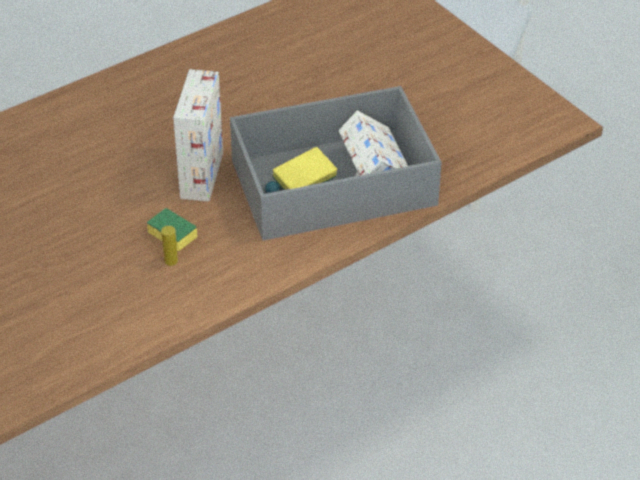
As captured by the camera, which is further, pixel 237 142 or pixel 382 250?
pixel 382 250

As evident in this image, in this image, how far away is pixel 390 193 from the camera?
3.102m

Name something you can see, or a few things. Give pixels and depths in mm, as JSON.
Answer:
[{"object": "cylinder", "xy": [169, 245], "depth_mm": 2996}, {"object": "sponge", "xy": [305, 170], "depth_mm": 3166}]

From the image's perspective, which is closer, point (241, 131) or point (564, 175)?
point (241, 131)

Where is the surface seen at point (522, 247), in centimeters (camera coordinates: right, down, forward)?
(56.3, 2.1, 420.6)

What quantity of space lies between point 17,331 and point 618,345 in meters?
1.713

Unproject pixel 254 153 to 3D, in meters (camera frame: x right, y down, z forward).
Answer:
(-0.141, -0.187, 3.263)

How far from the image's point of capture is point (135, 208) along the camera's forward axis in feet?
10.361

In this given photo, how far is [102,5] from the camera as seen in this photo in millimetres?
5031

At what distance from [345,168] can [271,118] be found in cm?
19.2

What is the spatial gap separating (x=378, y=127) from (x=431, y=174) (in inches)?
7.70

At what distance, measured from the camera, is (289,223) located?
307.7 cm

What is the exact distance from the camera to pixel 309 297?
4.067m

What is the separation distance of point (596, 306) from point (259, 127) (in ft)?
4.167

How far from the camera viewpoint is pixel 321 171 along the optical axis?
3.167 meters

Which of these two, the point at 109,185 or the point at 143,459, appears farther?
the point at 143,459

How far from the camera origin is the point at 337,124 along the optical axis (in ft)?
10.742

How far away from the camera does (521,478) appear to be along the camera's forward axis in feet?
11.928
